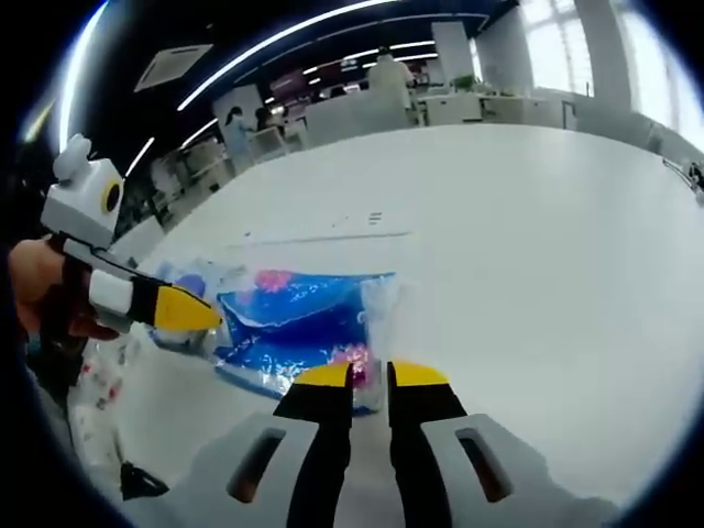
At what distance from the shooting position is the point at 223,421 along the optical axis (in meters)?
0.11

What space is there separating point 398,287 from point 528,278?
102mm

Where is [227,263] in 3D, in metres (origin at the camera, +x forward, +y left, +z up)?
(0.276, 0.185, -0.008)

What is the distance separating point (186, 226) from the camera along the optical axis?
0.53m

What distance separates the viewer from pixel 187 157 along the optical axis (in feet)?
11.71

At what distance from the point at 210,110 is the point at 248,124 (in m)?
1.98

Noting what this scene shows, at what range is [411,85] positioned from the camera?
1943 mm

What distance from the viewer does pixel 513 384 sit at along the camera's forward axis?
9.4 cm

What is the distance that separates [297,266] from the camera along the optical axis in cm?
22.7

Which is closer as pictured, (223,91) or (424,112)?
(424,112)

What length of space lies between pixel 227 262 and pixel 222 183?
4.31 m

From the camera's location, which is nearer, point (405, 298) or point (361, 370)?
point (361, 370)

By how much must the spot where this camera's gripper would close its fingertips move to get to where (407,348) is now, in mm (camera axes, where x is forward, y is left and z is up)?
(6, -15, 0)

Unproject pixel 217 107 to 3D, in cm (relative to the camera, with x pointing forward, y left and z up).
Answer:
(336.5, 305.9, 314.0)

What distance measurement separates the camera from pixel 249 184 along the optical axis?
2.070 feet

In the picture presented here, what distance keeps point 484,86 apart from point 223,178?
171.91 inches

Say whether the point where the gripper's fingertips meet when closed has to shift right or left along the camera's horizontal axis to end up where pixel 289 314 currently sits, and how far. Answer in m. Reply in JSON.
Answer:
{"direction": "left", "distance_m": 0.060}

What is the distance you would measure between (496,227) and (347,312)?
166 mm

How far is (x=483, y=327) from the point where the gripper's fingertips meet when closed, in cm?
6.5

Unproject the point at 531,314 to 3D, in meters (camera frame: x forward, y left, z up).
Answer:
(0.122, -0.111, -0.037)

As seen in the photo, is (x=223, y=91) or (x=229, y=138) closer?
(x=229, y=138)

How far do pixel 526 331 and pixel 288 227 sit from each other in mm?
291

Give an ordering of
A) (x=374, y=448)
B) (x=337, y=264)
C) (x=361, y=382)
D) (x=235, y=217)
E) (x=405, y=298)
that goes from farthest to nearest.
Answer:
(x=235, y=217) → (x=337, y=264) → (x=405, y=298) → (x=361, y=382) → (x=374, y=448)

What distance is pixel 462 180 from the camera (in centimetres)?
28.8

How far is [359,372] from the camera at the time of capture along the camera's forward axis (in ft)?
0.41

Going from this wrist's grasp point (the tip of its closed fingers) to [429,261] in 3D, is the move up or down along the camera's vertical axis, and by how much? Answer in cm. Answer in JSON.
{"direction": "up", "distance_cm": 5.2}

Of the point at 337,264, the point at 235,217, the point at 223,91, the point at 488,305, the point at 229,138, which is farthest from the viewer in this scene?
the point at 223,91
